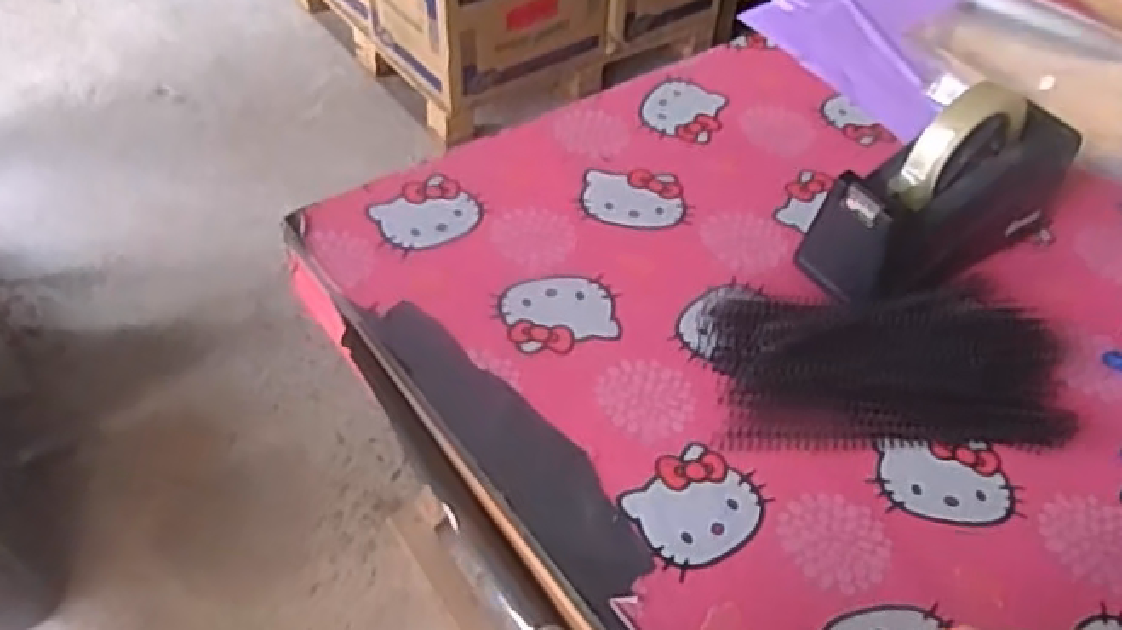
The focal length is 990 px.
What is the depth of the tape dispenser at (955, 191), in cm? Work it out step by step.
Edge pixels: (815, 282), (1058, 117)
Real size ≈ 21.0 cm
Apparent size = √((1058 − 815)² + (282 − 117)²) = 294 px
Distance = focal length × real size / apparent size = 990 × 21.0 / 294 = 70.7 cm
